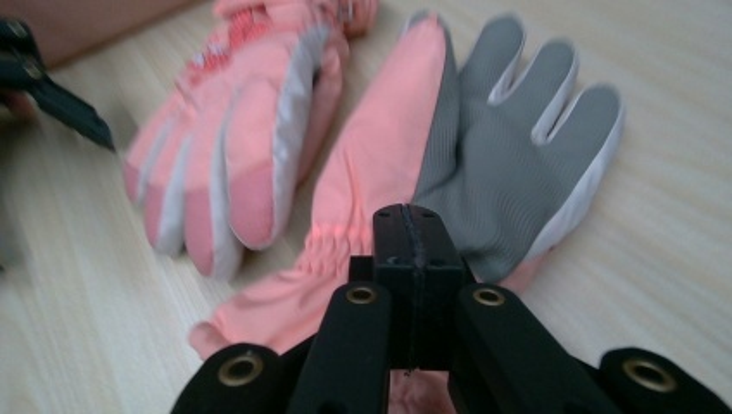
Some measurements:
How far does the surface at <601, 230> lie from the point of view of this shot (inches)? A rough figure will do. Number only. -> 6
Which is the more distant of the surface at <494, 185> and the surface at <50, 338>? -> surface at <50, 338>
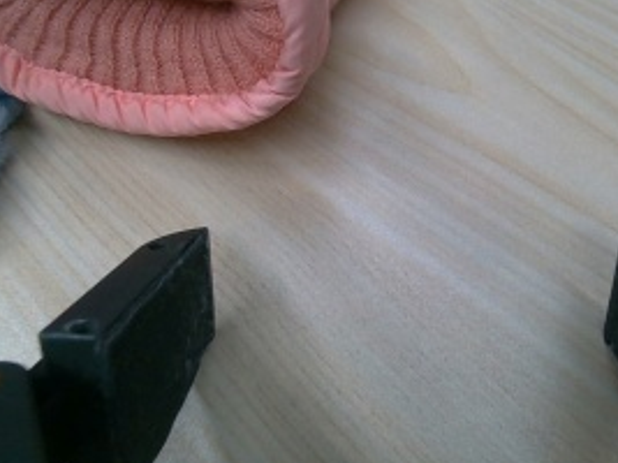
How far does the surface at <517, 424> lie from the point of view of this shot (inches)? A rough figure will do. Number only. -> 4
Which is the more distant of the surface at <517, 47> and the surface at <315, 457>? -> surface at <517, 47>
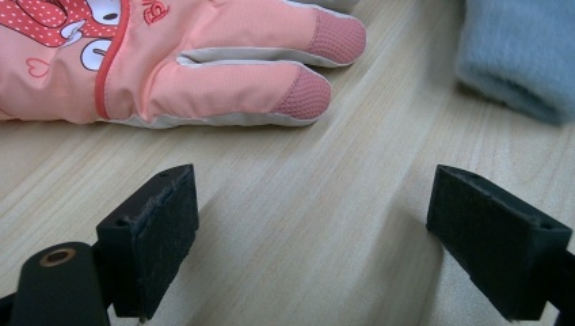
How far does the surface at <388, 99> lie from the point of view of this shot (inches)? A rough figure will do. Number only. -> 5
